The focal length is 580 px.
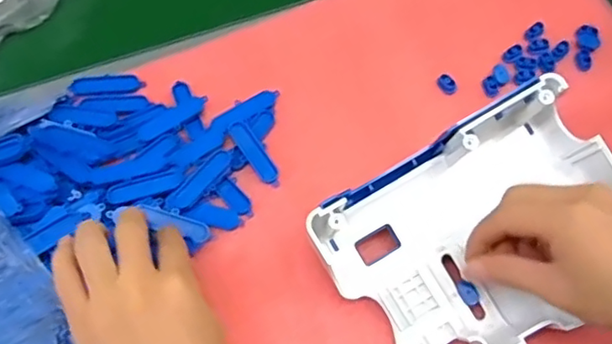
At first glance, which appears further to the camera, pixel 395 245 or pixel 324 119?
pixel 324 119

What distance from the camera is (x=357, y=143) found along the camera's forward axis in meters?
0.438

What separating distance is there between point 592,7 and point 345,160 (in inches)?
9.32

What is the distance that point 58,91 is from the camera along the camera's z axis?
473mm

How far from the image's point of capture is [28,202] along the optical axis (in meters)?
0.409

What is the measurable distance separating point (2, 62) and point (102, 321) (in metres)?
0.362

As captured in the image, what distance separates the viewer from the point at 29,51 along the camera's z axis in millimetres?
605

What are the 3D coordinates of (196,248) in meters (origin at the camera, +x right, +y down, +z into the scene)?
(-0.075, 0.054, 0.405)

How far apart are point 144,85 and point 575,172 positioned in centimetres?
32.6

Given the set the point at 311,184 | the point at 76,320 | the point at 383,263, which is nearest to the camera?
the point at 76,320

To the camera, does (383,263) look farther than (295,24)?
No

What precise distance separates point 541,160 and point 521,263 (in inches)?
4.24

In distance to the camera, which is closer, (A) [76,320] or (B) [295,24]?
(A) [76,320]

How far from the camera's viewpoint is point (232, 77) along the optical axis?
468mm

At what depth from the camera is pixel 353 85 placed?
456 mm

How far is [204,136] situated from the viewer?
1.456ft

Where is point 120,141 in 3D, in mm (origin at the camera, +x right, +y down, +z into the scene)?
(-136, -21, 446)

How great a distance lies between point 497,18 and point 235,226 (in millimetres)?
262

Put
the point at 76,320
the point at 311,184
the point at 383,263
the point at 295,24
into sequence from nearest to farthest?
the point at 76,320 → the point at 383,263 → the point at 311,184 → the point at 295,24

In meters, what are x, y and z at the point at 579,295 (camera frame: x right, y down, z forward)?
(0.145, 0.065, 0.295)

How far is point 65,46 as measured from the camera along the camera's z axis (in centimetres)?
63.8

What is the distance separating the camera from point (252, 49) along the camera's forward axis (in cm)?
47.5

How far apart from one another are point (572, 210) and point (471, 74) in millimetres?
184
